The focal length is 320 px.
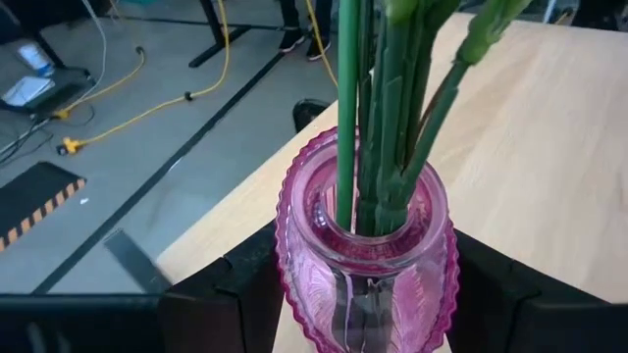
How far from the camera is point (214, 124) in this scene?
2014 millimetres

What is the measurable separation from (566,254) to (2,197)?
8.342 ft

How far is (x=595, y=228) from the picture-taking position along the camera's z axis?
0.535 feet

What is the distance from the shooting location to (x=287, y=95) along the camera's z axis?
2126mm

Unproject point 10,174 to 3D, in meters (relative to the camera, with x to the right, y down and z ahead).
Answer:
(-1.910, -0.036, 1.959)

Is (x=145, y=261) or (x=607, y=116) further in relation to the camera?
(x=607, y=116)

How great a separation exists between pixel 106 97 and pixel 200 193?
4.795 ft

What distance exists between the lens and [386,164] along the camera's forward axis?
0.211 ft

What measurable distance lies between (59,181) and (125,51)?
1.679 meters

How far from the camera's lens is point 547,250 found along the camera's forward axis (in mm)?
159

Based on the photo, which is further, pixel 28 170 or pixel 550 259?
pixel 28 170

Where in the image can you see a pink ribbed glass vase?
(368,249)

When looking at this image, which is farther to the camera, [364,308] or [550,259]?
[550,259]

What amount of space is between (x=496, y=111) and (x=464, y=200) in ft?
0.299

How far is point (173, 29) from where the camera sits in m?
3.143

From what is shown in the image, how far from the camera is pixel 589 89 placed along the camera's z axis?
235mm

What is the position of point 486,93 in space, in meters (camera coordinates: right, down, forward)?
(0.133, -0.068, 0.248)

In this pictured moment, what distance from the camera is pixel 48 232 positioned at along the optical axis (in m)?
1.583
